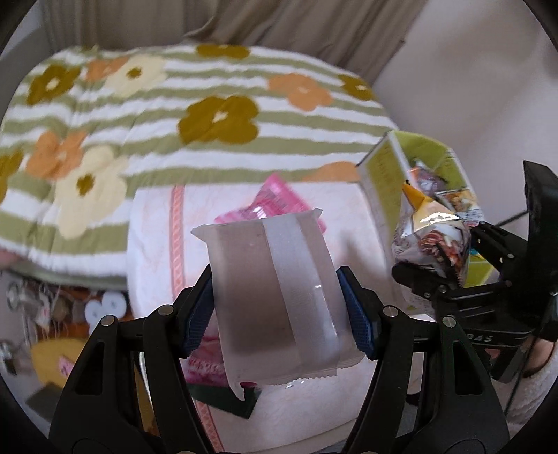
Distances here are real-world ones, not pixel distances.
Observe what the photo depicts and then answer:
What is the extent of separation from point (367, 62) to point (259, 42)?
0.710 m

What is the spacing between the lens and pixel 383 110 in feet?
3.080

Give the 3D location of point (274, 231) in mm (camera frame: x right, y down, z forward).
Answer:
(-2, 9, 111)

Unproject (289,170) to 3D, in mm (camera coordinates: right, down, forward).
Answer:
(28, -121, 599)

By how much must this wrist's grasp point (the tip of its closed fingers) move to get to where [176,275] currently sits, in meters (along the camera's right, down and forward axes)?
(-0.130, 0.043, 0.114)

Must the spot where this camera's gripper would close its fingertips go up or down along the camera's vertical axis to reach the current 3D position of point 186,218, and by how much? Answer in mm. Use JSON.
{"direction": "up", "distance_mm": 29}

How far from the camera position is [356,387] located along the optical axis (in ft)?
0.768

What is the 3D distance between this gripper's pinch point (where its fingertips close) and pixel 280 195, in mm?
169

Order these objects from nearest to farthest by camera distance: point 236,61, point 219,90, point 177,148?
1. point 177,148
2. point 219,90
3. point 236,61

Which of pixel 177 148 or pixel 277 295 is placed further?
pixel 177 148

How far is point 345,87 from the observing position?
0.940 meters

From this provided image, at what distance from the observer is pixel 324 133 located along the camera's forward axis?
0.733 m

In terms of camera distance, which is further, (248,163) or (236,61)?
(236,61)

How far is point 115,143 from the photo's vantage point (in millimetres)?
470

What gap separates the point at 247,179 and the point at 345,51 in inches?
48.38

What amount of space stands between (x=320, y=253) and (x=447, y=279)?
0.374 ft

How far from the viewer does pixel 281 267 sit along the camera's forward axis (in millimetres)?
100

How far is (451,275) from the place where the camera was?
12.2cm

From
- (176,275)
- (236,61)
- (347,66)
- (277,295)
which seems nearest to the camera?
(277,295)

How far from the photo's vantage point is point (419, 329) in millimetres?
61

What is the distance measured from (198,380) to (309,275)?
0.210 meters

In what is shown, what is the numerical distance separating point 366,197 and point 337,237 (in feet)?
0.391

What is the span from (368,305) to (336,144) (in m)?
0.724

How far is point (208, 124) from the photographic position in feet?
1.930

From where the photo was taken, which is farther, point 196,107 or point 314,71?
point 314,71

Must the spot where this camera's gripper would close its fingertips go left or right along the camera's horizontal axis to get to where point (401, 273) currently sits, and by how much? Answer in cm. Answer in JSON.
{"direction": "right", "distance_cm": 10.3}

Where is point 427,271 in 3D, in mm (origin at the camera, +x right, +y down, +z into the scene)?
(120, 46, 141)
